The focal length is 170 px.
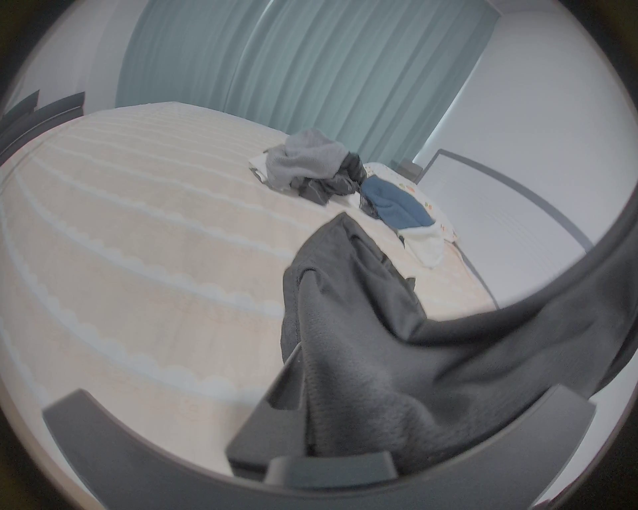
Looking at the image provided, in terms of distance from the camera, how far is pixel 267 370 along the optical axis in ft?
0.38

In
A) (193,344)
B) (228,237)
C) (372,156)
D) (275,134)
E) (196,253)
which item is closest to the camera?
(193,344)

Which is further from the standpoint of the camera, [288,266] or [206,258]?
[288,266]

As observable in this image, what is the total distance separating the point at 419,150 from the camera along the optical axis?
4.224 ft

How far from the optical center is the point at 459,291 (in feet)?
1.30

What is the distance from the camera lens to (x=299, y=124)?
1.19 m

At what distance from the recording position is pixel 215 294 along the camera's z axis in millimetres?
139

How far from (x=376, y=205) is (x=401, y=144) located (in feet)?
4.40

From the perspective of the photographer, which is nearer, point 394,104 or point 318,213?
point 318,213

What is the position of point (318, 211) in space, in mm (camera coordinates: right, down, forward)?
(1, -86, 333)

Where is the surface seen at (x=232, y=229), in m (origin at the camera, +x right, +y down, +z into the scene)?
(-0.107, -0.031, 0.201)

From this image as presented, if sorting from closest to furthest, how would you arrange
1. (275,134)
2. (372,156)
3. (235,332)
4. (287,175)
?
(235,332) → (287,175) → (275,134) → (372,156)

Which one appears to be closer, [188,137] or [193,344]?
[193,344]

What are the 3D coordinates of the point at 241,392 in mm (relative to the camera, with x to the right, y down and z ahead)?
(-55, 99, 96)

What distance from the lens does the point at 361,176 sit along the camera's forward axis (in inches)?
17.32

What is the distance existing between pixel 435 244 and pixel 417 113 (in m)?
1.48

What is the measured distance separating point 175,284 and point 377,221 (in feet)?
1.49

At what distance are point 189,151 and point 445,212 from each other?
1143 millimetres

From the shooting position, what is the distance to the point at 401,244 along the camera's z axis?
415 mm

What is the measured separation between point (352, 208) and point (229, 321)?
383 mm

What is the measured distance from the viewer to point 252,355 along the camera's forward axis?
0.12 metres

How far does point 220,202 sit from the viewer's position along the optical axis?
0.735 ft

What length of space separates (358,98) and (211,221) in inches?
59.63
